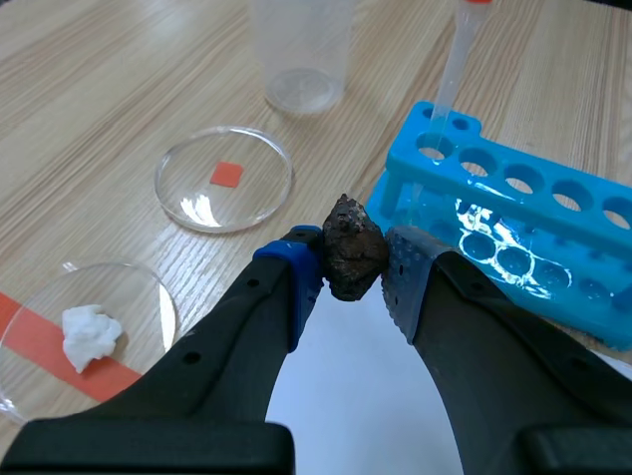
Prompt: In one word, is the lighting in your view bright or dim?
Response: Bright

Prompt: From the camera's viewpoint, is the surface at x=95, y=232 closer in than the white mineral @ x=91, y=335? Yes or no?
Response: No

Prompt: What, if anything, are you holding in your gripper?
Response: I'm holding a small, dark, lumpy piece that looks like a rock.

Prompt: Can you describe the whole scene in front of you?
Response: I see a wooden table with two clear round dishes, one of which has a white lump in it, and a clear plastic cup. A blue rack with round holes stands on the right with a clear plastic dropper in it, and a white sheet lies on the table. My gripper is in the foreground with a dark lump between its jaws.

